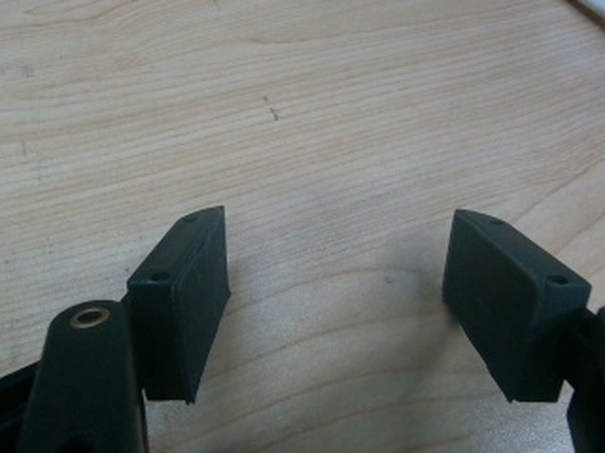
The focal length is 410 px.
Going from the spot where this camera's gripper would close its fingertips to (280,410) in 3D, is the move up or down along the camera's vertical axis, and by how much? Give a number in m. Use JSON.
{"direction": "down", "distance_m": 0.035}

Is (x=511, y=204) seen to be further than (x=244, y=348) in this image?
Yes

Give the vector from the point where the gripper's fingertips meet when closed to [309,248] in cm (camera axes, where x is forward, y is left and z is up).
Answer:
(0.0, 0.7, 0.2)

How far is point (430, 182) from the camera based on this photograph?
125 millimetres

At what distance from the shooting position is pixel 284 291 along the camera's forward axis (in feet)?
0.353

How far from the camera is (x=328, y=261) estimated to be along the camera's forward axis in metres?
0.112

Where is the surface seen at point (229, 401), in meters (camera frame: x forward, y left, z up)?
(0.095, 0.017, -0.041)

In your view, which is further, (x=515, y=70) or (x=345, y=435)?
(x=515, y=70)

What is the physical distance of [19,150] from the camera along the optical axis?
0.129 m

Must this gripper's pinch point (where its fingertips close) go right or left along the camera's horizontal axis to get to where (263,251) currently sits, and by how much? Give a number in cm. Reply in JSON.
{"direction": "left", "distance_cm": 2.0}

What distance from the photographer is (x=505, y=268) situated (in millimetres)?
71

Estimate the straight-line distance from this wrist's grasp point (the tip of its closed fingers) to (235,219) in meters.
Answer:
0.030

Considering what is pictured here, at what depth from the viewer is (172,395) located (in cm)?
7.1

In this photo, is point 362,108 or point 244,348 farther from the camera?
point 362,108

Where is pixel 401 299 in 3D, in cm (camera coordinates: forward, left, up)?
(10.7, -2.6, -1.9)

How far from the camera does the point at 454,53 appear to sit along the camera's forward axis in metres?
0.153

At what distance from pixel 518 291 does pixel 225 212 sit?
3.11 inches

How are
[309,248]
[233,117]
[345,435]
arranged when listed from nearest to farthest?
[345,435], [309,248], [233,117]

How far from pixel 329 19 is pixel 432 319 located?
122 millimetres

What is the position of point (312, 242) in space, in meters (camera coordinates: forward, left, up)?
(0.115, -0.003, -0.004)

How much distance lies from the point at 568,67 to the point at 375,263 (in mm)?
111

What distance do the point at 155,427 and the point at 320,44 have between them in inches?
5.37

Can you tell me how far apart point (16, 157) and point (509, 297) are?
0.466ft

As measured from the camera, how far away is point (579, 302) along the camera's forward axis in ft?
0.207

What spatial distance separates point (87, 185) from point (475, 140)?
0.122 metres

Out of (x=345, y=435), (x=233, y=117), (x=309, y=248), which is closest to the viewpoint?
(x=345, y=435)

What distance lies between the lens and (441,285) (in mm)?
109
